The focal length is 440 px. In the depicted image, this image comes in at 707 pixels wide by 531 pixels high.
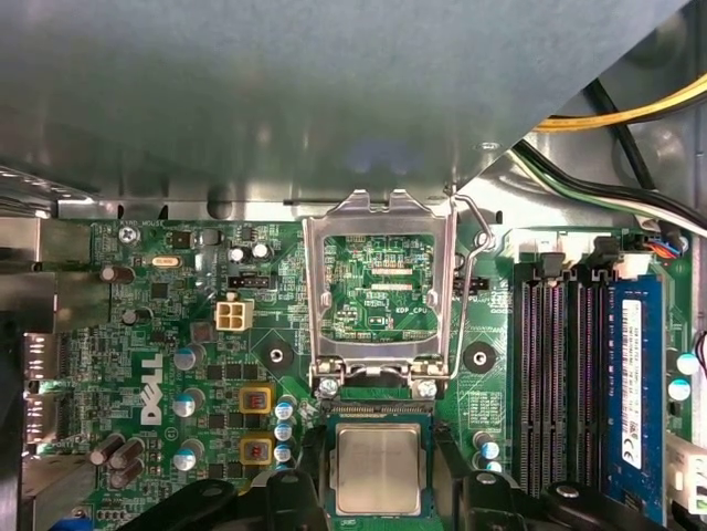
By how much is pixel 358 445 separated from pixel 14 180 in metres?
0.142

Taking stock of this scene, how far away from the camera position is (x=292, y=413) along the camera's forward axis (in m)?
0.158

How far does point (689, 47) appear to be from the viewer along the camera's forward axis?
177 mm

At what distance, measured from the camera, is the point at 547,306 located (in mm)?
159

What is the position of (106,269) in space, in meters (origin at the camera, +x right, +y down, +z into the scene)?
(-0.087, -0.001, 0.152)

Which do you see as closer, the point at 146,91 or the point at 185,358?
the point at 146,91

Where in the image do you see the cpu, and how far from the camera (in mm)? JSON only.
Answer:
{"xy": [377, 467], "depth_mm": 153}

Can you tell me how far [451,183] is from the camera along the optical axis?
13.5 cm

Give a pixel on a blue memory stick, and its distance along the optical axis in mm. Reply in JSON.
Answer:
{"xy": [634, 375], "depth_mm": 141}

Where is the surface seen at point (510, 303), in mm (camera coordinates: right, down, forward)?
(59, 12, 165)

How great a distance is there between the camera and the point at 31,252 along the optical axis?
0.445ft

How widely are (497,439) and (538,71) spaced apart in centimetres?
14.0

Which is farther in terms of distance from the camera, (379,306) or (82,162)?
(379,306)

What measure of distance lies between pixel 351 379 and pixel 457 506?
0.203 feet

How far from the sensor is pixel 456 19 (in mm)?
49

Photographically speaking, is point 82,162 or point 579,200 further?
point 579,200

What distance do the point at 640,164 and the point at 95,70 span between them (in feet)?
0.612

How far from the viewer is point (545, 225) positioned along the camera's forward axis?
173 mm

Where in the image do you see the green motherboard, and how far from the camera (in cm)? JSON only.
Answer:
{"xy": [166, 332], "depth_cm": 16.3}

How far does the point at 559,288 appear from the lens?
158mm
